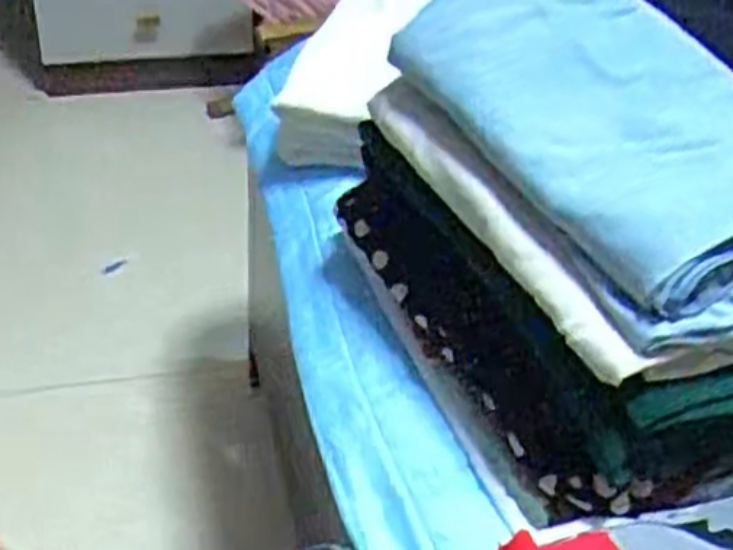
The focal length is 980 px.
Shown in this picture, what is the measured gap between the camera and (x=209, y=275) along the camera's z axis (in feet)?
5.377

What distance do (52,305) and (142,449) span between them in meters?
0.439

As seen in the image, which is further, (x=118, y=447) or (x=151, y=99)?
(x=151, y=99)

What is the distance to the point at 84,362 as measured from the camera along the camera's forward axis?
5.753 ft

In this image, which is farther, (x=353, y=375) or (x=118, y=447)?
(x=118, y=447)

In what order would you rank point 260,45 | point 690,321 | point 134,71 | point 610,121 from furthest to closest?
point 134,71
point 260,45
point 610,121
point 690,321

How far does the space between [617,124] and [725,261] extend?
0.105 m

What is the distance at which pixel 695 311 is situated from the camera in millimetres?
499

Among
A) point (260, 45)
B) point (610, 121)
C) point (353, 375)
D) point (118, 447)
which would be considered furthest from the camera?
point (260, 45)

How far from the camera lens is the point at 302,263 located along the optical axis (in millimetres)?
778

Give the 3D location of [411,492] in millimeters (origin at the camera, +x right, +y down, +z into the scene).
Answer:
(27, 133, 602)

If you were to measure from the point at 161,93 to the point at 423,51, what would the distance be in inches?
55.26

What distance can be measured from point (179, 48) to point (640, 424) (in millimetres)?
1492

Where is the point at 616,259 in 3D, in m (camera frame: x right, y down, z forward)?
(0.127, -0.008, 0.507)

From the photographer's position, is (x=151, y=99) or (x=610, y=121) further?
(x=151, y=99)

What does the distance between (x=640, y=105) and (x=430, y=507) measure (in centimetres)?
26.4

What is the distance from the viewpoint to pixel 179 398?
4.722ft

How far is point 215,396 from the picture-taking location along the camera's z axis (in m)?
1.438

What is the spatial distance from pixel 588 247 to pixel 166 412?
102.5 cm

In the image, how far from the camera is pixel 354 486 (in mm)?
620

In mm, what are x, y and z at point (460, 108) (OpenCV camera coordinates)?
(55, -98, 577)

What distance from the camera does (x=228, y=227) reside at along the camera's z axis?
1631 millimetres

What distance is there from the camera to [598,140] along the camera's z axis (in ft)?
1.796
